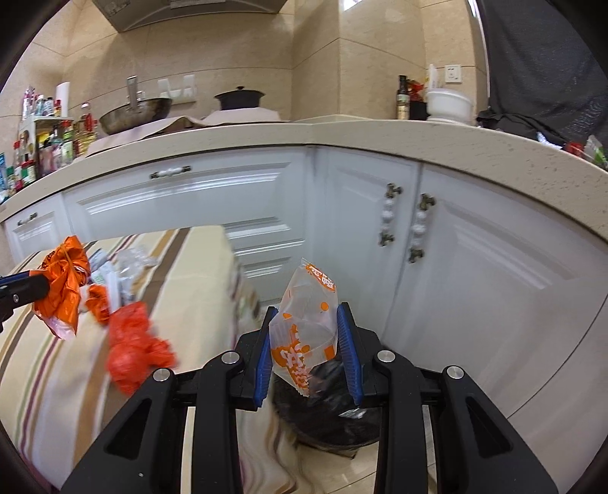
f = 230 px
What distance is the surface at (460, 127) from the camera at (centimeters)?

21.0 cm

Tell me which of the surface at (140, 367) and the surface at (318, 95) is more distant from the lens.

the surface at (318, 95)

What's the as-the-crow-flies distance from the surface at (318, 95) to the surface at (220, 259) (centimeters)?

78.6 cm

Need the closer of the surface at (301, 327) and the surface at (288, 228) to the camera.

the surface at (301, 327)

